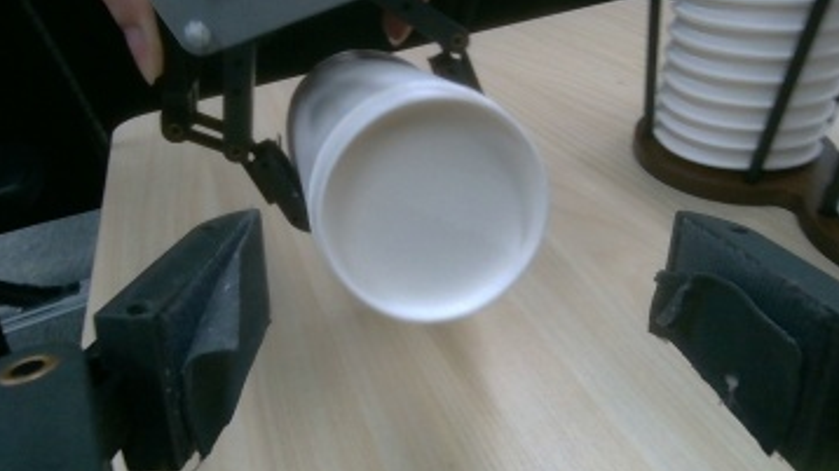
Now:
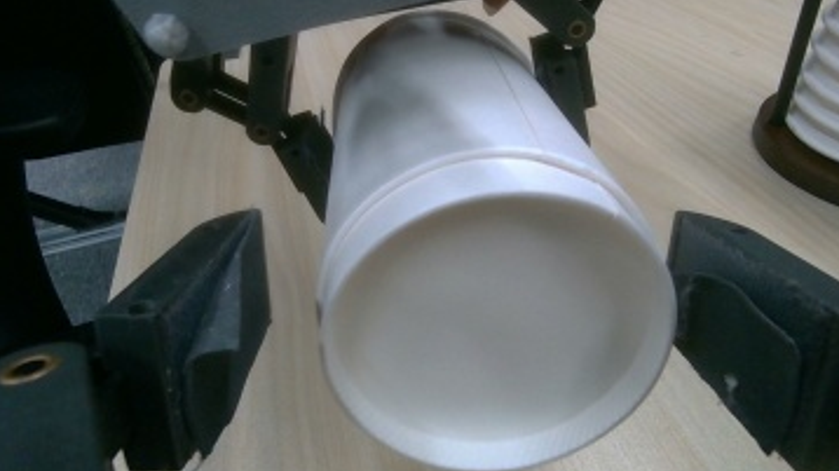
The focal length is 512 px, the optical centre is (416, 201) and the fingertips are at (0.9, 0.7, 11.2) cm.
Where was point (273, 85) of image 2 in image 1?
[241, 113]
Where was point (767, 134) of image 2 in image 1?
[642, 146]
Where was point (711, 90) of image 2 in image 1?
[600, 114]
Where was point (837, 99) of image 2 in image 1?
[683, 113]
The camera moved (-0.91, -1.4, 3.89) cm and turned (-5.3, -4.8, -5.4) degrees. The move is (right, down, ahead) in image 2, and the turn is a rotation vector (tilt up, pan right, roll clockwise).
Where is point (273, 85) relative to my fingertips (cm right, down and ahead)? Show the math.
Match in image 1: (241, 113)
Lens distortion: too large to triangulate
Depth ≈ 13.9 cm
Right of the camera = (x - centre x) * depth / focal length = (273 - 416) * 13.9 / 512 = -3.9 cm
Down from the camera = (y - centre y) * depth / focal length = (85 - 201) * 13.9 / 512 = -3.1 cm
From the fingertips = (right, down, depth) - fingertips = (-3.9, -3.1, 13.9) - (0.9, 0.7, 11.2) = (-4.8, -3.8, 2.7) cm
Between the fingers? no
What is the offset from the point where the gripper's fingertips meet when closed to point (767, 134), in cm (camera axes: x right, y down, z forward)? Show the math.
Match in image 1: (642, 146)
Lens distortion: small
With the camera's turn undone = (642, 146) rotated by (5.3, 4.8, 5.4) degrees = (705, 119)
Parallax in x = 705 - 767 = -62 px
Pixels from centre = 705 - 416 = 289 px
Depth = (focal length * move right - pixels from centre * move ahead) / parallax = (512 * (-0.91) - 289 * 3.89) / (-62) = (-465.92 - 1124.21) / (-62) = -1590.13 / (-62) = 25.6 cm
Right of the camera ≈ 17.8 cm
Down from the camera ≈ -3.4 cm
From the fingertips = (right, down, depth) - fingertips = (17.8, -3.4, 25.6) - (0.9, 0.7, 11.2) = (16.9, -4.1, 14.4) cm
Between the fingers? no
